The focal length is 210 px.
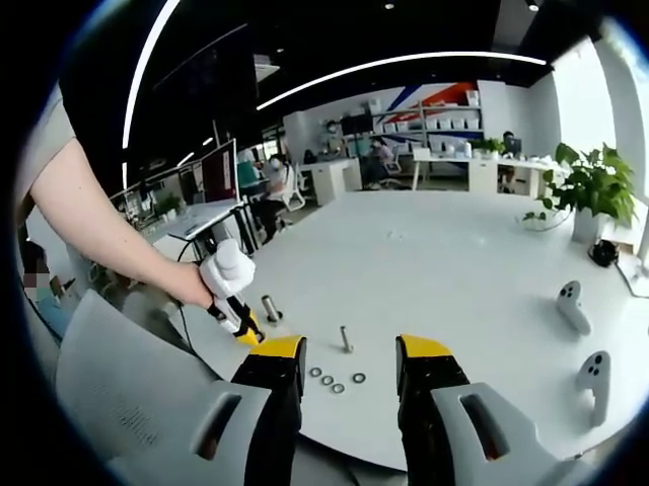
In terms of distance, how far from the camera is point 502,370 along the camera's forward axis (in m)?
0.20

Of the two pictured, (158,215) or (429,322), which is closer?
(429,322)

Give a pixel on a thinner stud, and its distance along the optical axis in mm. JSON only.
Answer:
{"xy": [346, 339], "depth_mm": 302}

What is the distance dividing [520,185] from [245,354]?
16.447ft

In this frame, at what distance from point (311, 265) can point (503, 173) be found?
434.4 centimetres

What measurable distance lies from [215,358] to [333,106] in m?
6.88

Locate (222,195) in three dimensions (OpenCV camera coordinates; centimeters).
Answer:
(-48.9, -19.8, 77.0)

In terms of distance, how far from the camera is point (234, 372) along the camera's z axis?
0.29 m

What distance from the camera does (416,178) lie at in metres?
3.14

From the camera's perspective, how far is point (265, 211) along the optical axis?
290.6cm

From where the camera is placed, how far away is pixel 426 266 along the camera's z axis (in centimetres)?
48.4

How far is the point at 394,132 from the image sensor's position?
208.34 inches

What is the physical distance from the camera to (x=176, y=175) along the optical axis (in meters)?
4.30

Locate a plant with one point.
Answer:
(588, 187)

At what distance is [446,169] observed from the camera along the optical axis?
14.894 ft

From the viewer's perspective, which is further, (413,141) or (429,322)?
(413,141)

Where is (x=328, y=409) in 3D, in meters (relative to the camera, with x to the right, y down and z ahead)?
(-0.019, 0.222, 0.225)

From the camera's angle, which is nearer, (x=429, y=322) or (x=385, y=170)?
(x=429, y=322)

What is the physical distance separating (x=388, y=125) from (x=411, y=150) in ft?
3.27
